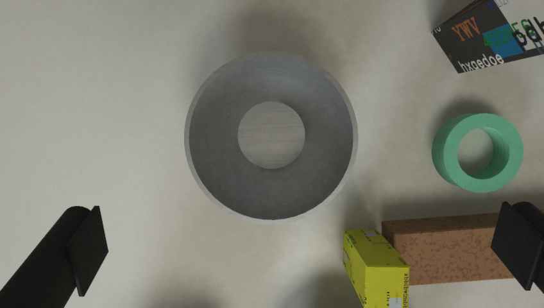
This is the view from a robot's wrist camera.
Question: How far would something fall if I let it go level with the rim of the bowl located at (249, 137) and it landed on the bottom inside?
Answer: 1.8 inches

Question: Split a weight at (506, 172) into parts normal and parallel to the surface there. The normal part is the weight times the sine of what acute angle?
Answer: 89°

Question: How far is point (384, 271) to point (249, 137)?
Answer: 4.5 inches

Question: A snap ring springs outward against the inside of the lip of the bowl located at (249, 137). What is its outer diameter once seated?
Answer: 3.4 inches

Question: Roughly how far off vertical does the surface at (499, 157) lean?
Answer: 0°

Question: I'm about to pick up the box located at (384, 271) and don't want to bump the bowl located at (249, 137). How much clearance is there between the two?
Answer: 1.3 inches

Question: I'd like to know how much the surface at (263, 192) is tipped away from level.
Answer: 61°

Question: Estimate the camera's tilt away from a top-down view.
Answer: 5°

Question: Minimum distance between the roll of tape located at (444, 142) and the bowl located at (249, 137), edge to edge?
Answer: 2.5 inches

